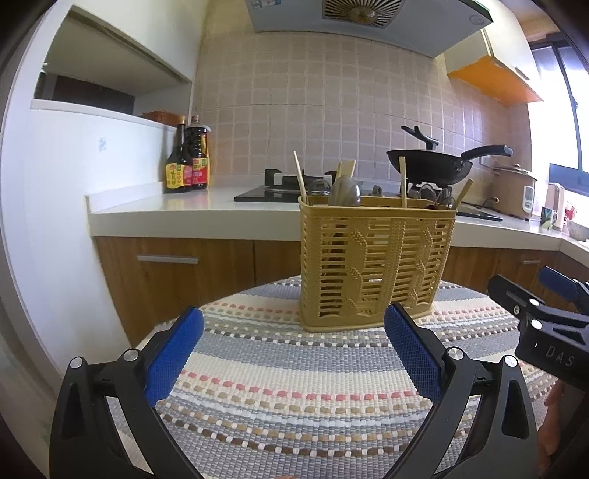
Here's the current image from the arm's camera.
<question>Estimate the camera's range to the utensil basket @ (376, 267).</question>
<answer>Roughly 22.8 cm</answer>
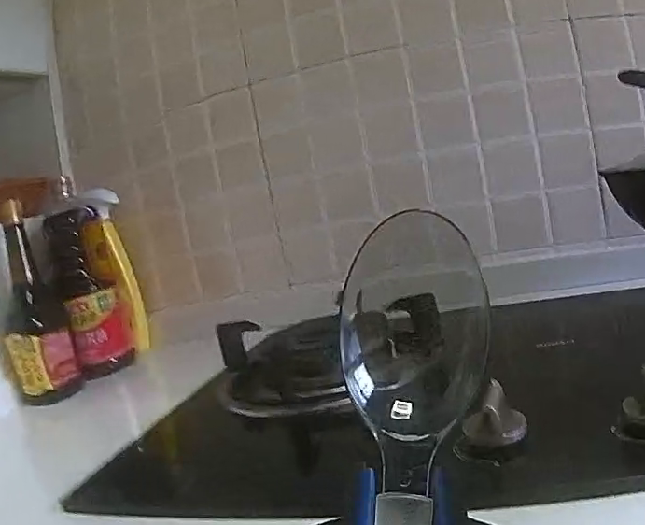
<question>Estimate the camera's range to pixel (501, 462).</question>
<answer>Roughly 30.9 cm</answer>
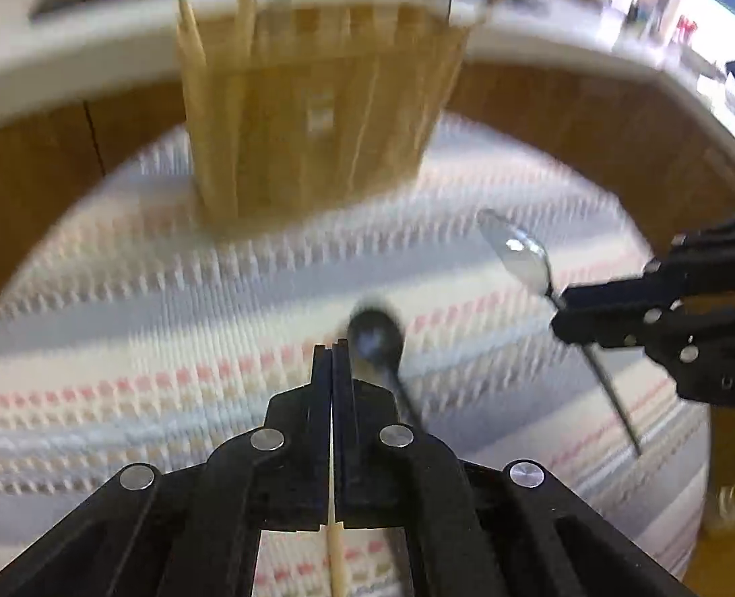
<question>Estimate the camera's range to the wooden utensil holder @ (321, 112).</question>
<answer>Roughly 21.7 cm</answer>
